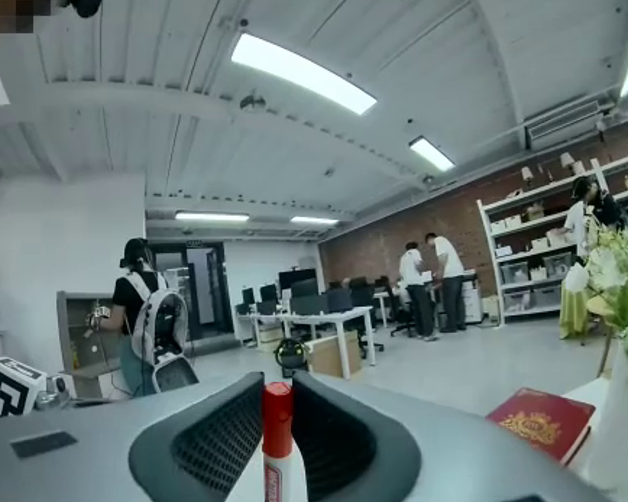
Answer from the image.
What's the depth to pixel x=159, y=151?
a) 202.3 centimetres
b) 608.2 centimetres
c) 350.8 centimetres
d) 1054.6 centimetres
a)
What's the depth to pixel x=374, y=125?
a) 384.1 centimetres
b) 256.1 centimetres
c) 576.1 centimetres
b)
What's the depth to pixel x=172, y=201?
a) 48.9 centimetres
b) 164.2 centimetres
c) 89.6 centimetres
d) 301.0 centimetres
d)
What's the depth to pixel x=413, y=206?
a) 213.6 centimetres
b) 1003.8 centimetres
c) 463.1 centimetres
c)
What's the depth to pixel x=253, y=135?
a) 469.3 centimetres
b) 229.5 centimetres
b)
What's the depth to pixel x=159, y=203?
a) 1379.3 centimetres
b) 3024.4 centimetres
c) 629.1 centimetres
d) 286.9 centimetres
d)
